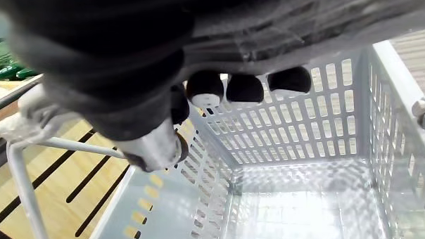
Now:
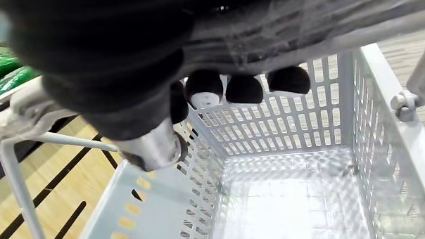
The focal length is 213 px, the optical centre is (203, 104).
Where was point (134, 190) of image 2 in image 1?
hidden
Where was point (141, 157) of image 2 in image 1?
on the gripper
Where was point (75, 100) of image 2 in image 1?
on the gripper
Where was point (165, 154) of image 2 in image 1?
on the gripper
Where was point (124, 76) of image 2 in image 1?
on the gripper
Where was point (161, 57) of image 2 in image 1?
on the gripper
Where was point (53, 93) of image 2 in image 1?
on the gripper
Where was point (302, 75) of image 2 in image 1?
on the gripper
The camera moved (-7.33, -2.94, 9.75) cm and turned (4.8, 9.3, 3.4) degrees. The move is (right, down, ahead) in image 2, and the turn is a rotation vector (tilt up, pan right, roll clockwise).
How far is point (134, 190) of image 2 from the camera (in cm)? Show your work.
Match in image 1: hidden, so can't triangulate
Depth ≈ 24.3 cm
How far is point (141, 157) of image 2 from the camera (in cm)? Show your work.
Match in image 1: it moves with the camera, so can't triangulate
Depth ≈ 8.2 cm
